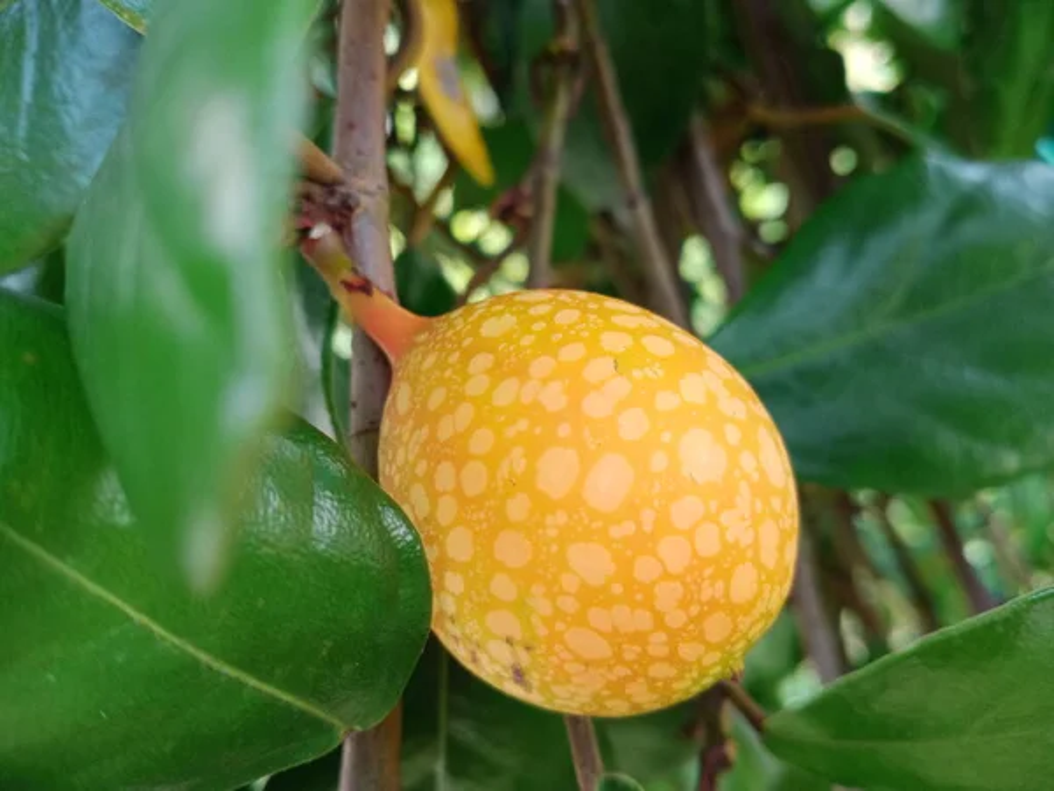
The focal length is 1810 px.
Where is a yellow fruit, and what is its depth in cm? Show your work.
Location: (587, 500)
Endpoints: (345, 285), (724, 675)
Size in pixels = √((724 − 345)² + (675 − 285)²) = 544 px
Real size ≈ 6.0 cm
Depth = focal length × real size ÷ size in pixels = 1810 × 6.0 ÷ 544 = 20.0 cm
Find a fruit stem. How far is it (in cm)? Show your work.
Location: (360, 294)
Endpoints: (306, 234), (408, 348)
Size in pixels = √((408 − 306)² + (348 − 234)²) = 153 px
Real size ≈ 1.8 cm
Depth = focal length × real size ÷ size in pixels = 1810 × 1.8 ÷ 153 = 21.3 cm
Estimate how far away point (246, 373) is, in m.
0.14
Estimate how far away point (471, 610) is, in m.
0.20
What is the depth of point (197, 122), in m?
0.15
